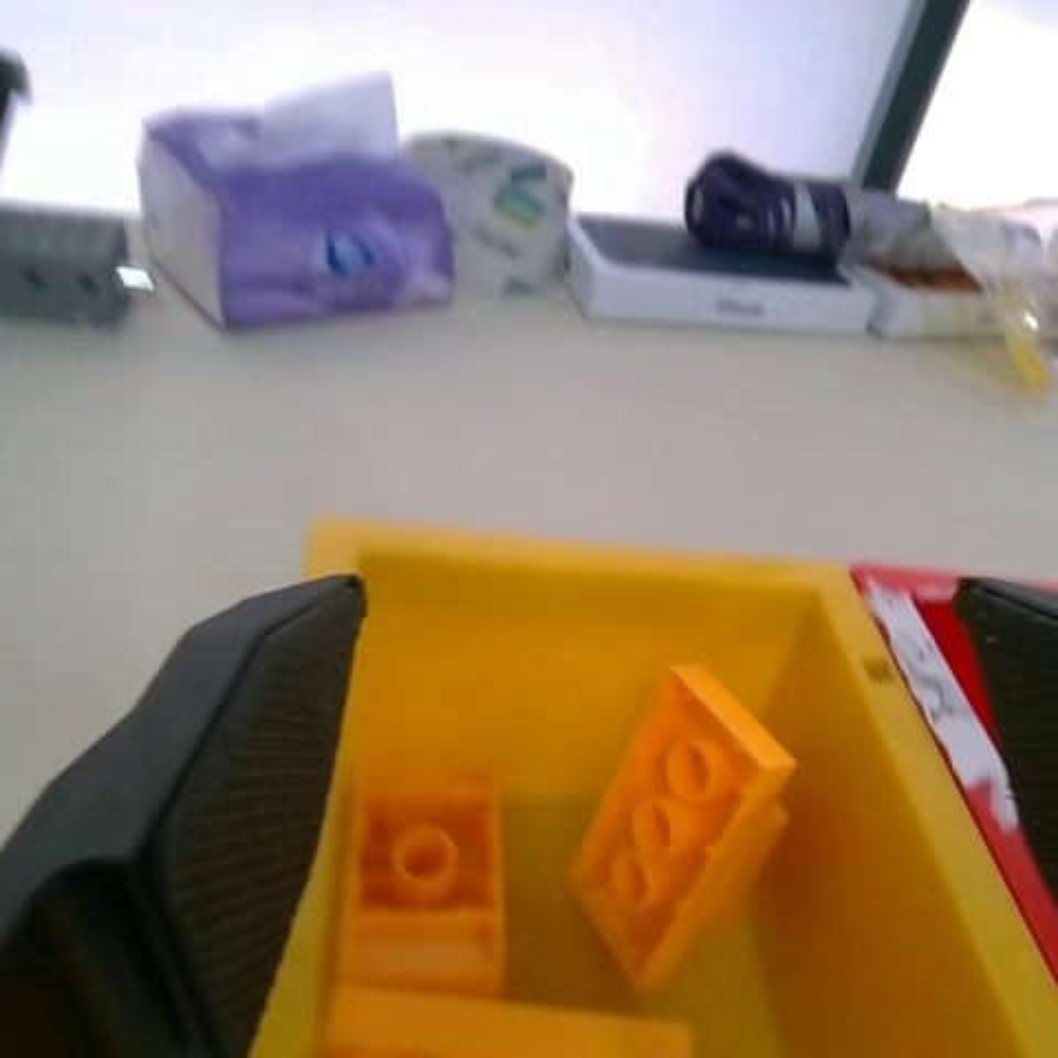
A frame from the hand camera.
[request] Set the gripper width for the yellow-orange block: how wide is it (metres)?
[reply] about 0.034 m
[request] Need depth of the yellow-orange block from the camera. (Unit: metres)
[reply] about 0.171 m
